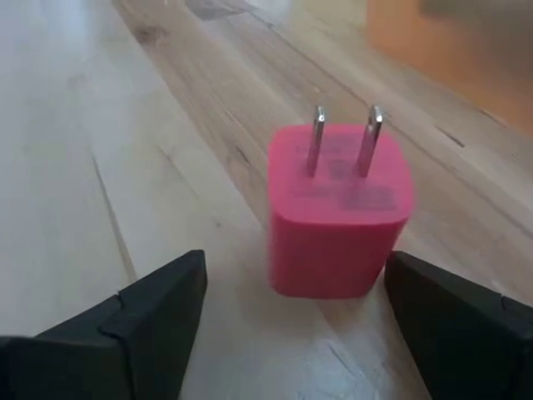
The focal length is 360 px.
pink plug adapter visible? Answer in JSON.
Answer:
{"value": true}
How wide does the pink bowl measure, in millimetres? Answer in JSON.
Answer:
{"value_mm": null}
